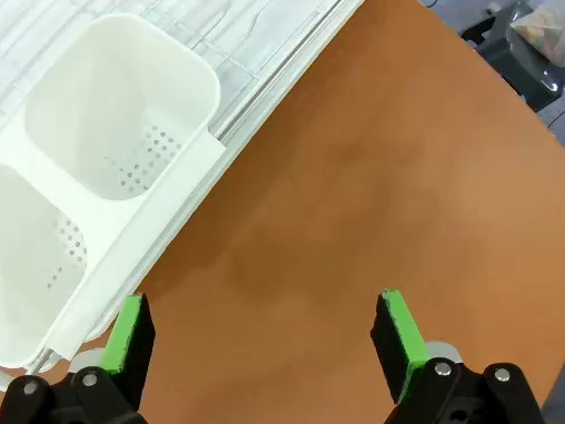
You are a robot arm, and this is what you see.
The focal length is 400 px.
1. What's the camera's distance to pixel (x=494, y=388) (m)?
0.094 metres or so.
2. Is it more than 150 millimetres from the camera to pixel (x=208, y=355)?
Yes
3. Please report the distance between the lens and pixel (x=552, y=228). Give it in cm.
36.5 centimetres.
